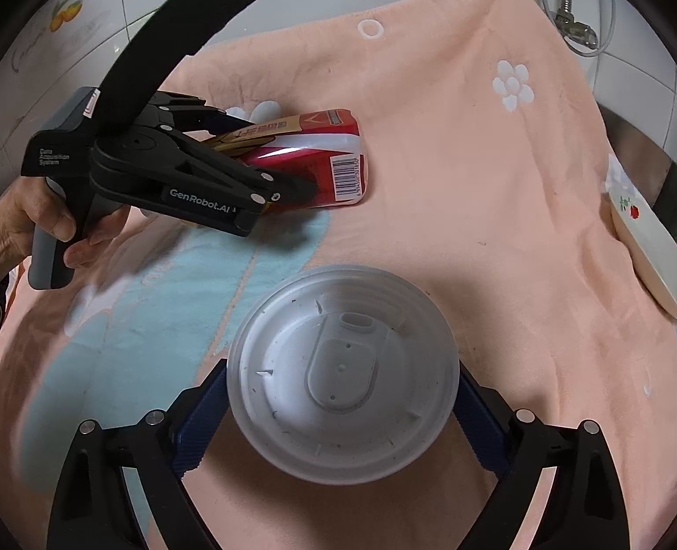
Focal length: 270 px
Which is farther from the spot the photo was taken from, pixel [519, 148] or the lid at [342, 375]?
pixel [519, 148]
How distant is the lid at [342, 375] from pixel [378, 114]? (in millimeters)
207 mm
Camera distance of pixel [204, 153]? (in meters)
0.104 m
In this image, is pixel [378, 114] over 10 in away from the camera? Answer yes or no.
no
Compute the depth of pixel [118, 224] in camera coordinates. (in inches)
4.6 in
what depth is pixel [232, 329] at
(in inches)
5.4 in
